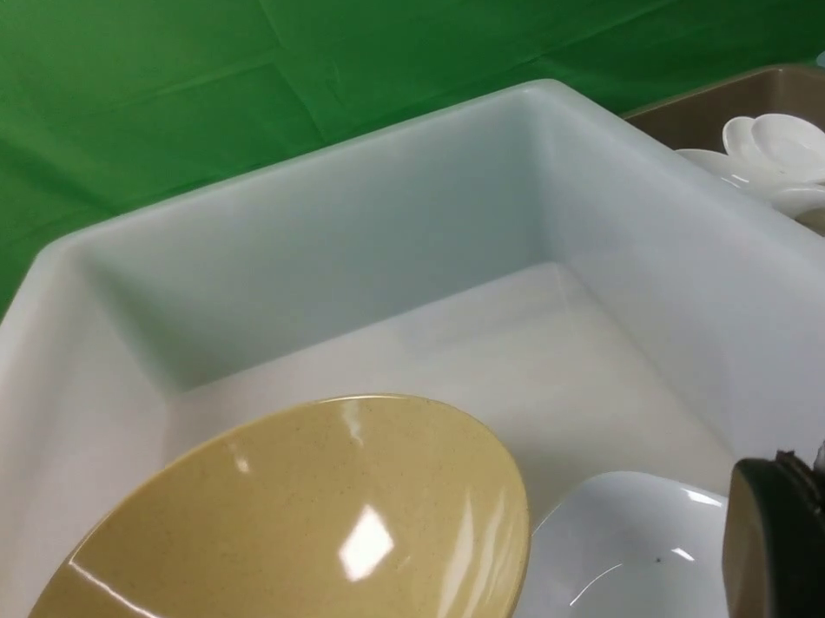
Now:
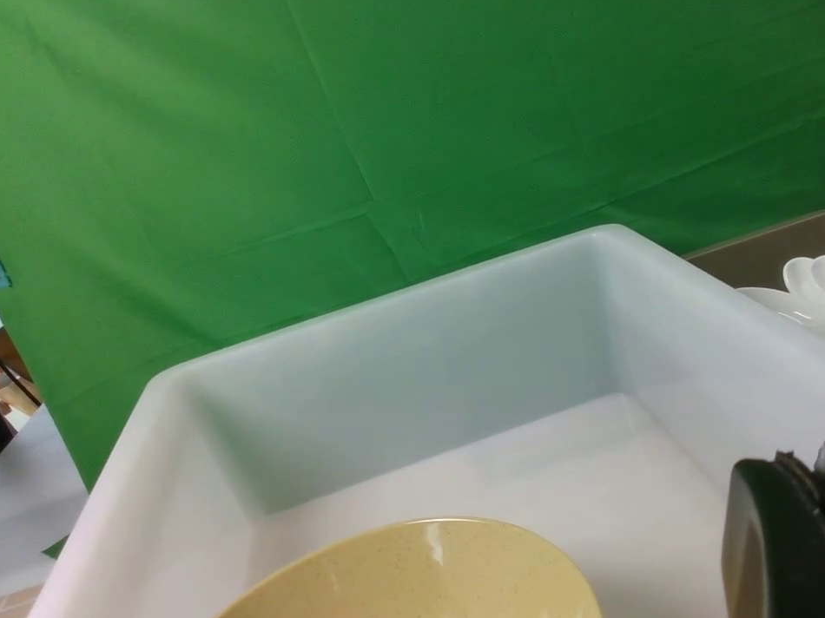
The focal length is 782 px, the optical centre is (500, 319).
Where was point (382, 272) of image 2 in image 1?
[295, 131]
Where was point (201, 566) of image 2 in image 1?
[108, 447]
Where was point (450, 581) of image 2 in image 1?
[372, 458]
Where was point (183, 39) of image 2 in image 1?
out of view
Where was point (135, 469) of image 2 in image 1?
[22, 348]
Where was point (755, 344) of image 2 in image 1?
[692, 209]
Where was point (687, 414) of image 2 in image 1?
[619, 283]
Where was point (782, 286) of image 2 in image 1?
[720, 148]
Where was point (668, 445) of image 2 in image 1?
[599, 315]
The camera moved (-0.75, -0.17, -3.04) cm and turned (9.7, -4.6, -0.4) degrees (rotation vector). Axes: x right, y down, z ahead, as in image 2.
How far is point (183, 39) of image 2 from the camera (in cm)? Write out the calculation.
Match in image 1: out of view, so can't triangulate
Estimated depth ≈ 57.4 cm
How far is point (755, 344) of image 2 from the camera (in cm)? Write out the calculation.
Match in image 1: (692, 209)
Lens distortion: small
With the camera's turn undone = (692, 209) rotated by (-9.7, 4.6, 0.4) degrees = (758, 343)
Parallax in x = 758 - 755 = 3 px, too small to triangulate
Estimated depth ≈ 42.2 cm
